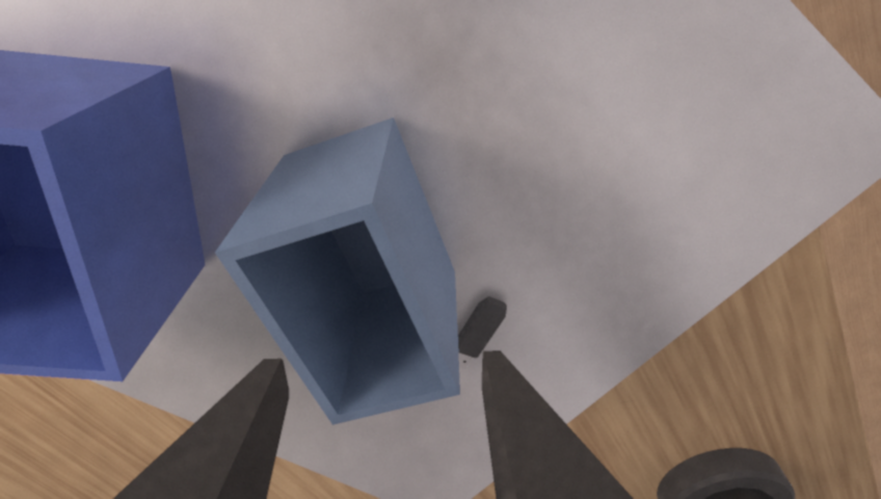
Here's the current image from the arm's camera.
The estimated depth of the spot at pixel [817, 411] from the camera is 33.9 centimetres.
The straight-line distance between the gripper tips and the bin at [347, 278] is 14.8 centimetres.
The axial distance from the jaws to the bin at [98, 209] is 7.6 centimetres.
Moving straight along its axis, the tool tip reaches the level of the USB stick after 13.7 centimetres.
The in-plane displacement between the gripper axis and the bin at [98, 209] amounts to 10.4 centimetres left and 1.0 centimetres up.
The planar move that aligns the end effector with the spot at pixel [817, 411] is 27.1 centimetres right and 17.5 centimetres down.
